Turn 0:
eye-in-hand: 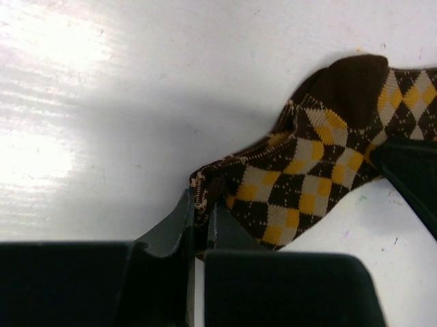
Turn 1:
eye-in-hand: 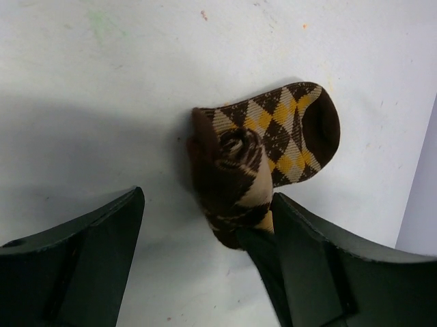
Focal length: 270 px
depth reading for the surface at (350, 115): 30.9 cm
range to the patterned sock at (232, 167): 14.1 cm
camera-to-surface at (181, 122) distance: 16.3 cm
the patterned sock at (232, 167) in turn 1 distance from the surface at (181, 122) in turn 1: 4.6 cm
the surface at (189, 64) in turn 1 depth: 15.8 cm
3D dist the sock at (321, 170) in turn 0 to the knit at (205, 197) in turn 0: 8.4 cm
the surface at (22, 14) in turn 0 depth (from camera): 10.9 cm
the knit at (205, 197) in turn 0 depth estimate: 13.0 cm
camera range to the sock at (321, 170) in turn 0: 17.0 cm
